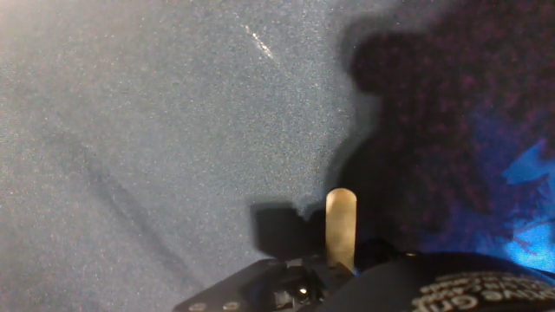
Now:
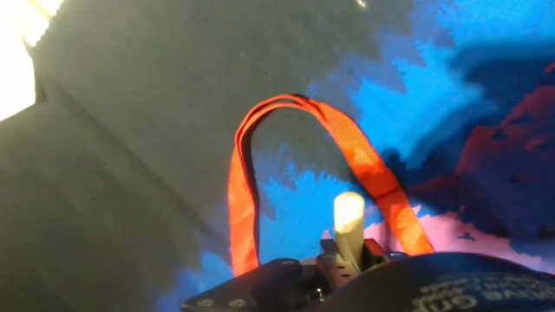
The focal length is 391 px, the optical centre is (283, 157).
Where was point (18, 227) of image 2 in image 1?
out of view
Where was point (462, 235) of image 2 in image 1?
out of view
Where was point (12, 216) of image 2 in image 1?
out of view
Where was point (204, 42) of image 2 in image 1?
[45, 279]
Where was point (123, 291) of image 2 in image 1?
out of view
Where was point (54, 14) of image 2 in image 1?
out of view
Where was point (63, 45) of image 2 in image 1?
out of view
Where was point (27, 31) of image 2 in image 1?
out of view
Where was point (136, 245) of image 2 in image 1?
out of view
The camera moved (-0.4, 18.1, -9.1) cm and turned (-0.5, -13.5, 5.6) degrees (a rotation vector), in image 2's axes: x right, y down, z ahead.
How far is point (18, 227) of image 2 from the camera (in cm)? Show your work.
In image 1: out of view, so can't triangulate
Depth ≈ 47.3 cm
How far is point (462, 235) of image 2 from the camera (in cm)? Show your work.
In image 1: out of view, so can't triangulate
Depth ≈ 34.0 cm
